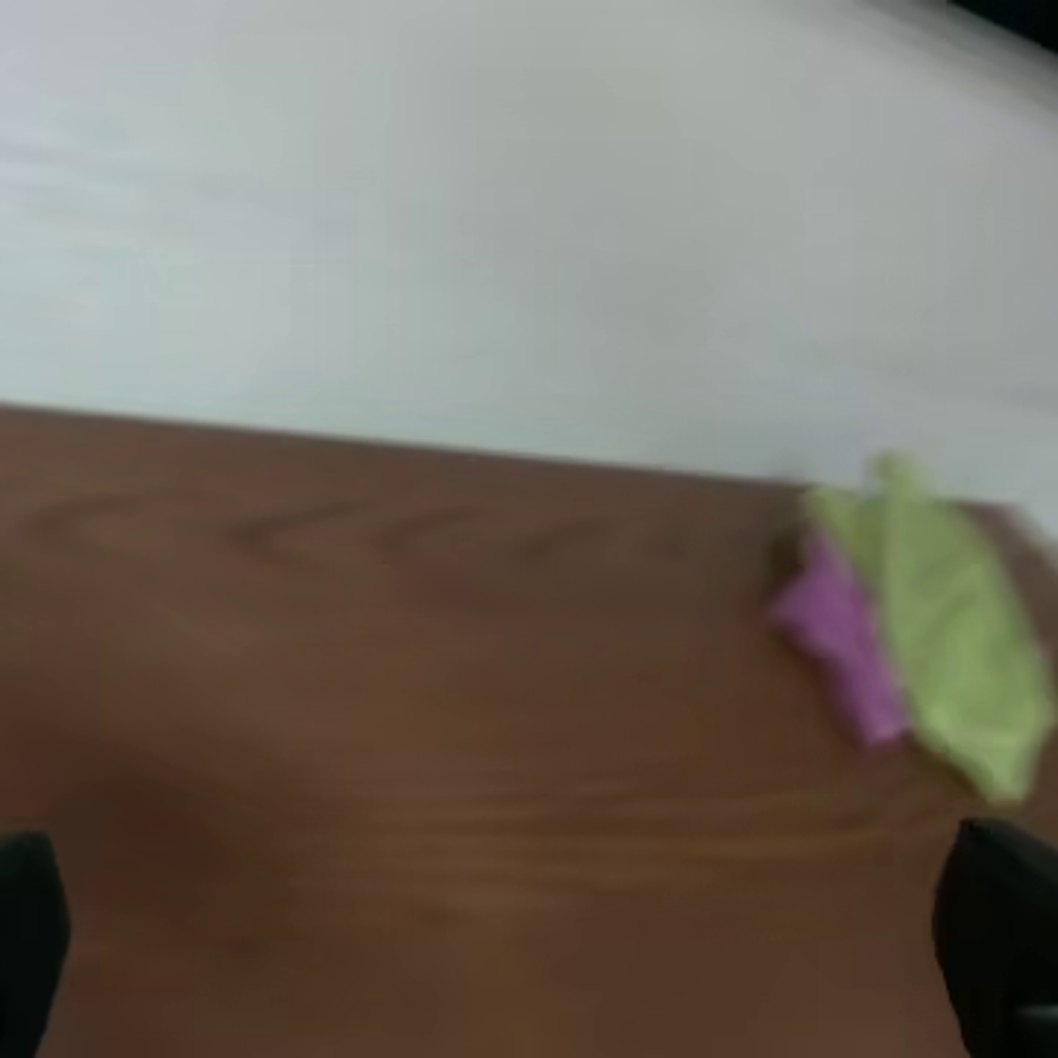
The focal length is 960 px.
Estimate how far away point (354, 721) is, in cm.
51.9
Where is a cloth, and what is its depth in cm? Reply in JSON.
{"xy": [956, 627], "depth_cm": 70.9}
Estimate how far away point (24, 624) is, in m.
0.483
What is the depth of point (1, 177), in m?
0.523
